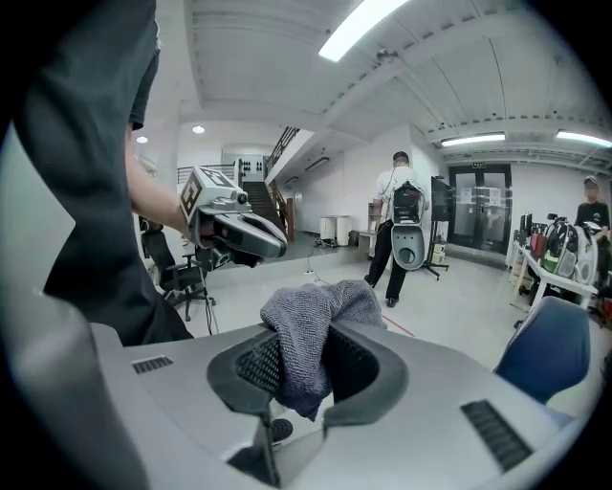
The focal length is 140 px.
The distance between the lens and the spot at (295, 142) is three hundred twenty centimetres.
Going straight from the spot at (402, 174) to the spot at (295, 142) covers three hundred centimetres.
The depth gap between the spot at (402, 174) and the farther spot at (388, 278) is one hundred five centimetres.
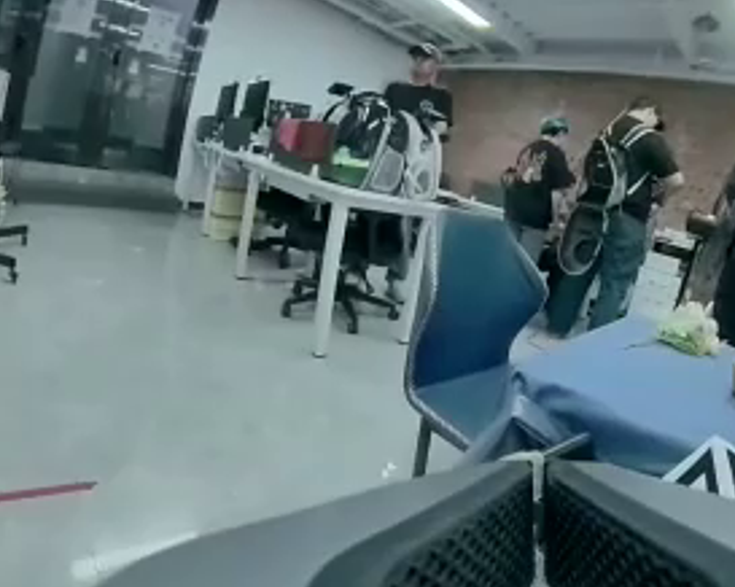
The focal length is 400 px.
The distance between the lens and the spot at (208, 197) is three hundred eighty-two centimetres.
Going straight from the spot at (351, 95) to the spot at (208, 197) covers two hundred twenty-four centimetres.
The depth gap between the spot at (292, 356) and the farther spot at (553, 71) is two hundred seventeen centimetres.
